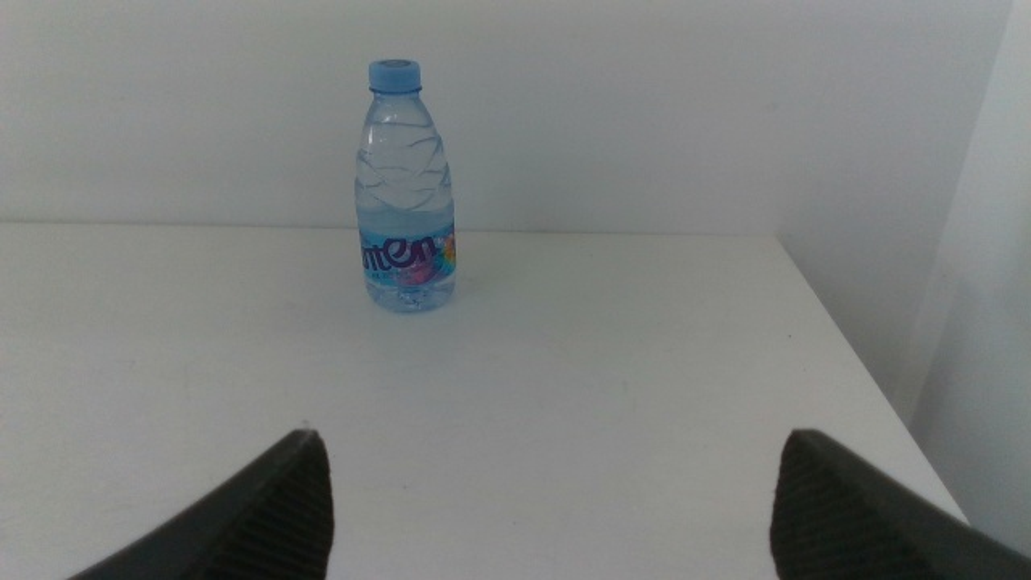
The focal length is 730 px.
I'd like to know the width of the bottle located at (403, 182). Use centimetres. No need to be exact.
approximately 7cm
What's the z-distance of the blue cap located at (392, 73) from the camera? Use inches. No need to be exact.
approximately 18in
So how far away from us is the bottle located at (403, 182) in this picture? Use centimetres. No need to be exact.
approximately 48cm
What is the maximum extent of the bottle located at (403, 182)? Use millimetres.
approximately 169mm
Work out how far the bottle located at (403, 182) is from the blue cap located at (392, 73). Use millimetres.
approximately 69mm
